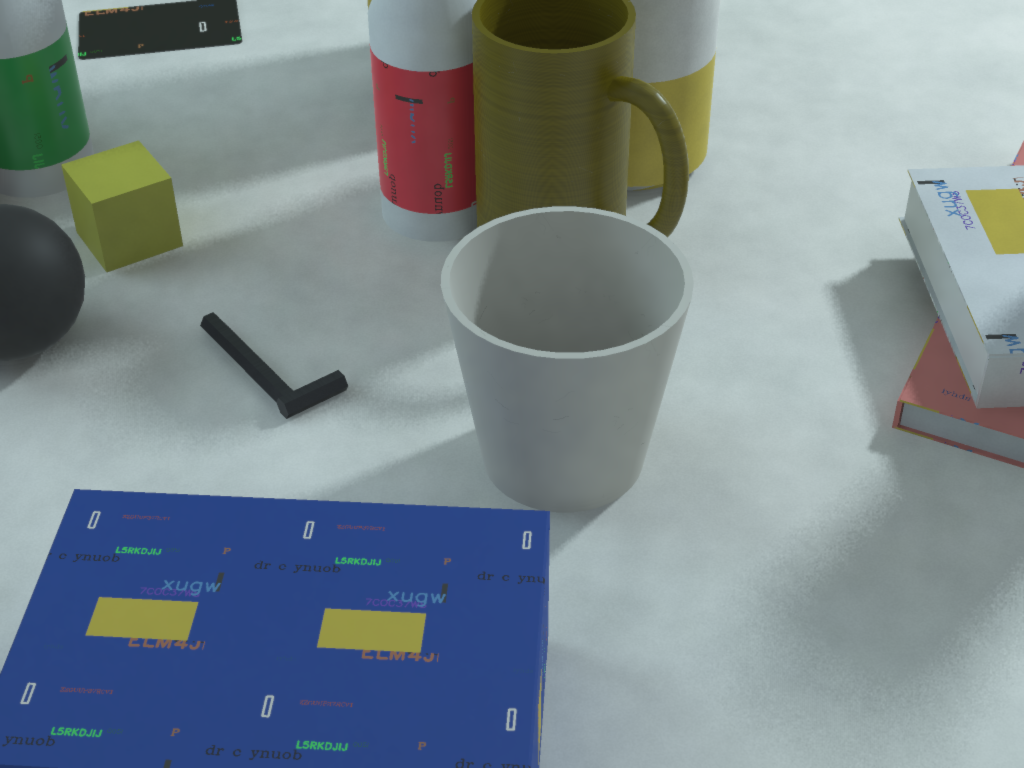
Can you tell me whether the card at 158,28 or the mug at 564,109 is closer to the camera?
Answer: the mug
From where this photo was taken, how far away is the spot at pixel 694,338?
Answer: 0.646 m
Depth reading at the hex key at 268,377?
Answer: 0.616 m
Camera-to-cup at 565,304 range?
Answer: 0.589 m
Depth estimate for the spot at pixel 61,315, please.
Answer: 0.614 m
